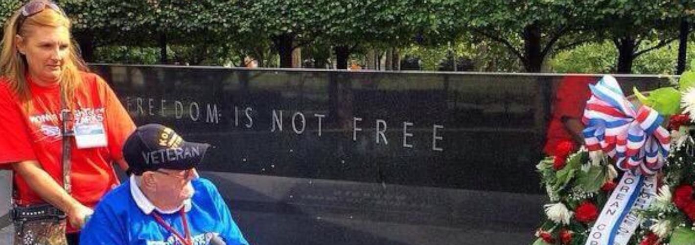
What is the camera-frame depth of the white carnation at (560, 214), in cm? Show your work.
Opposite edges: (544, 212), (573, 212)
Physical size parallel to the image plane ≈ 11.7 cm
Size in the image = 573 - 544 = 29 px
Focal length ≈ 750 px
Distance = focal length · physical size / size in the image = 750 · 11.7 / 29 = 302.6 cm
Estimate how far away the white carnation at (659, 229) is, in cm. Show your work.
Opposite edges: (649, 228), (671, 228)
Physical size parallel to the image plane ≈ 7.5 cm
Size in the image = 671 - 649 = 22 px
Distance = focal length · physical size / size in the image = 750 · 7.5 / 22 = 255.7 cm
